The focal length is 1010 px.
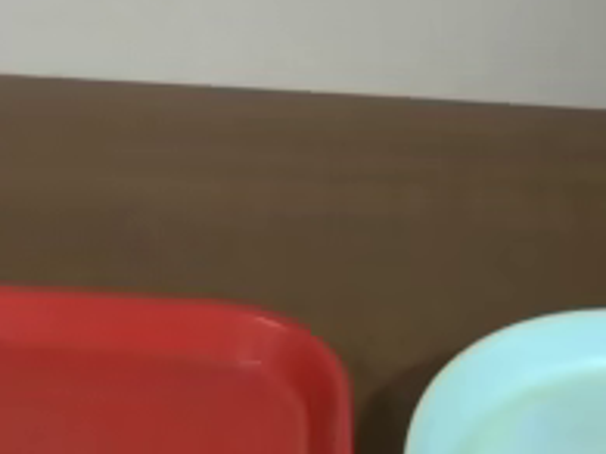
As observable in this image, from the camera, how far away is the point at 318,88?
0.632m

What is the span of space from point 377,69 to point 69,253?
257mm

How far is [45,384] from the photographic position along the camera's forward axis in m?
0.369

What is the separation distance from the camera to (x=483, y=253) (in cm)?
47.9

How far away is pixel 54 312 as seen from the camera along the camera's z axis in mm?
391

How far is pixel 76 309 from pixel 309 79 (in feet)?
0.929

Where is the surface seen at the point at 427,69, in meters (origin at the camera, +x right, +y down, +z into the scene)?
(0.075, -0.097, 0.627)

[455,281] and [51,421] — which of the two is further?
[455,281]

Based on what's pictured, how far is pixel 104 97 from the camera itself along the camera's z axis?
1.966 ft

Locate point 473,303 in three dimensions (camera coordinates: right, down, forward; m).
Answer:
(0.072, 0.032, 0.444)

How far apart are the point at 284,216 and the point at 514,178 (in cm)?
13.3

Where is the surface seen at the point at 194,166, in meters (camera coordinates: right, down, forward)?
(-0.059, -0.032, 0.531)

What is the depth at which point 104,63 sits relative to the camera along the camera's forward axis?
0.622 meters

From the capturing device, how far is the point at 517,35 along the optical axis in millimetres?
616

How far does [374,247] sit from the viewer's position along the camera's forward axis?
47.6 cm

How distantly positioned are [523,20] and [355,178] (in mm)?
162

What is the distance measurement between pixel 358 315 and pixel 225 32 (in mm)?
253

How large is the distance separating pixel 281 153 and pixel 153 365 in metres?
0.199

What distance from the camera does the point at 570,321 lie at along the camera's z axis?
384mm
